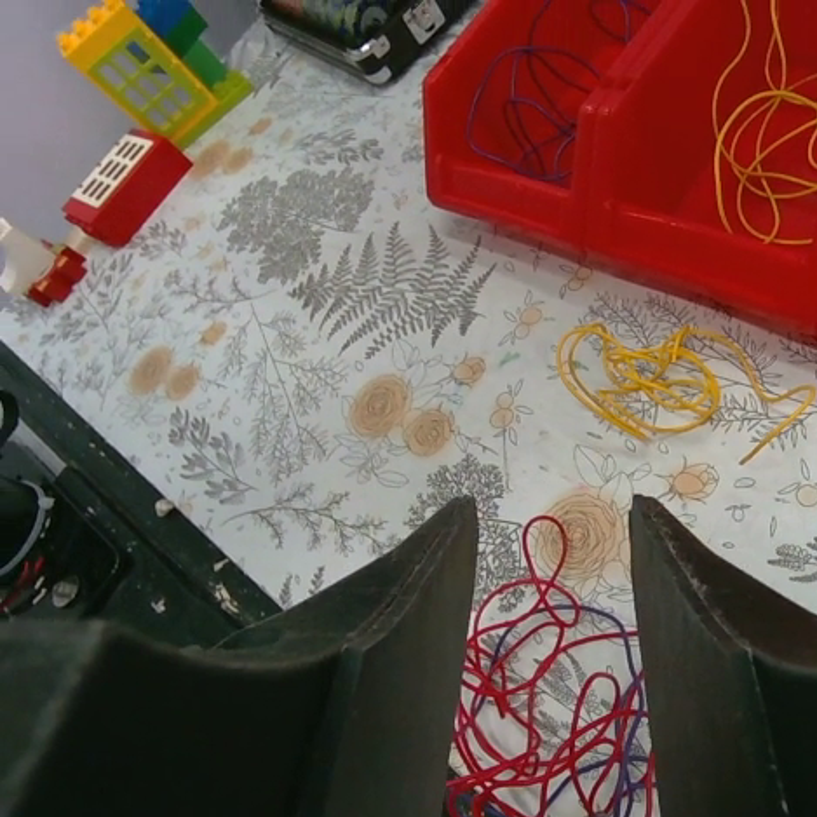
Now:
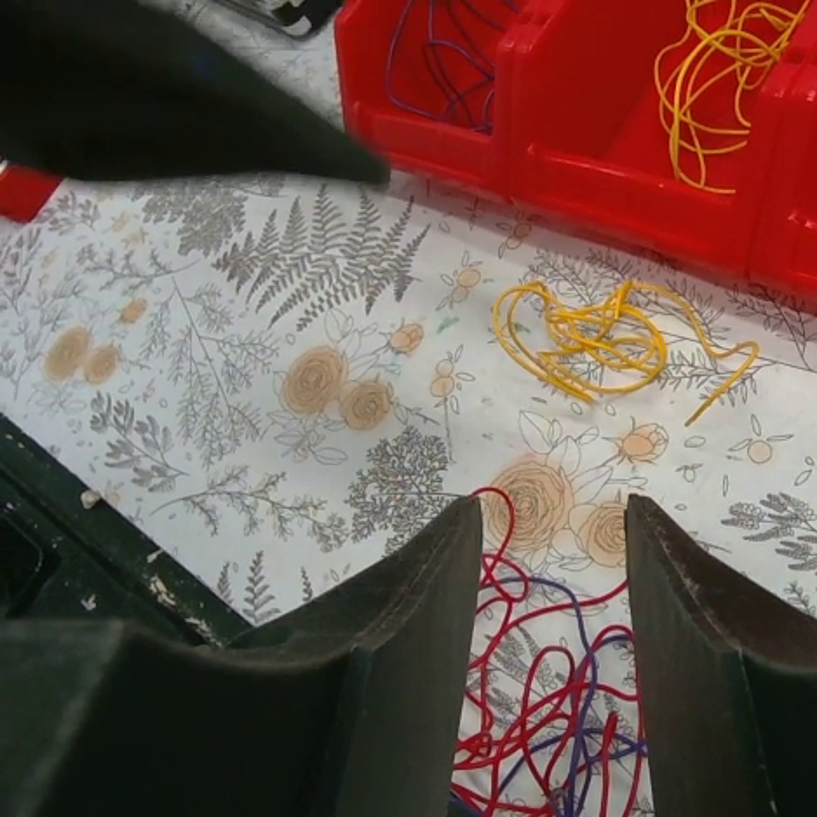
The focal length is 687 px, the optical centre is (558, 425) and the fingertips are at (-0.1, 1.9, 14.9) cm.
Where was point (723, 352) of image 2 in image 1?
[775, 398]
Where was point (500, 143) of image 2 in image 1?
[578, 198]
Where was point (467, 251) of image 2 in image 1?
[530, 291]
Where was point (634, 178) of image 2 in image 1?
[704, 233]
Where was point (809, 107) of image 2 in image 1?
out of view
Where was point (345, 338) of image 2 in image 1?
[411, 368]
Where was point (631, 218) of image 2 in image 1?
[693, 268]
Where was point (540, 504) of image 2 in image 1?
[592, 535]
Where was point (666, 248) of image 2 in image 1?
[723, 296]
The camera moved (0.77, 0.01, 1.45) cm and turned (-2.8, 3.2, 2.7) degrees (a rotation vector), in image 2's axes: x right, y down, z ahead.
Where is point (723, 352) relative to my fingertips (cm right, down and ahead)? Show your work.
Same point in image 1: (775, 398)
Lens distortion: small
Without the rotation = (775, 398) rotated by (2.8, -3.2, -2.7) degrees = (732, 356)
Disparity in x = 732 − 723 = 9 px, too small to triangulate
Depth ≈ 28.5 cm
Right of the camera = (x − centre x) × depth ÷ focal length = (723 − 558) × 28.5 ÷ 687 = 6.8 cm
Down from the camera = (y − centre y) × depth ÷ focal length = (352 − 425) × 28.5 ÷ 687 = -3.0 cm
Offset = (right, down, depth) − fingertips = (6.8, -3.0, 28.5) − (-0.1, 1.9, 14.9) = (6.9, -4.9, 13.6) cm
Would closing now pinch that exact spot? no
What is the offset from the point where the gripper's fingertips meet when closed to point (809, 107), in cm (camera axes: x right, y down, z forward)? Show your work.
Same point in image 1: out of view, so can't triangulate
Depth ≈ 22.3 cm
Right of the camera ≈ 8.2 cm
Down from the camera ≈ -10.5 cm
Offset = (right, down, depth) − fingertips = (8.2, -10.5, 22.3) − (-0.1, 1.9, 14.9) = (8.3, -12.4, 7.4) cm
Would closing now pinch that exact spot? no
